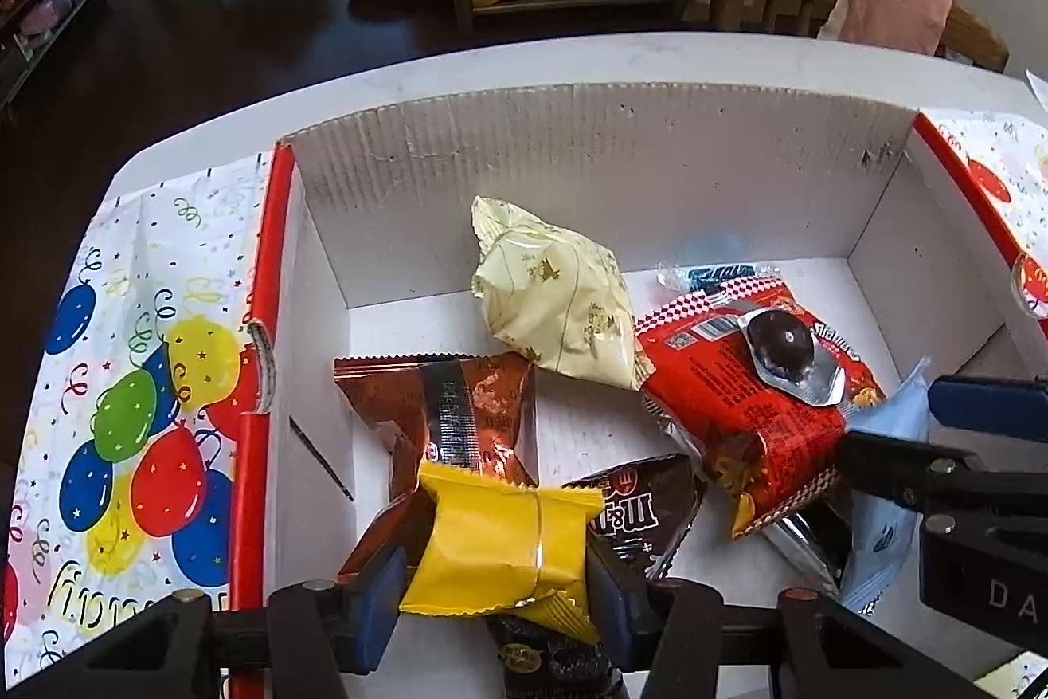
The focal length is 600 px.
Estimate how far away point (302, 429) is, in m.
0.182
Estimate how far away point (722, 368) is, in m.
0.206
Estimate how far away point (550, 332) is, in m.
0.221
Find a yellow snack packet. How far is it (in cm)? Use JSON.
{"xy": [552, 294], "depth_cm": 21.2}
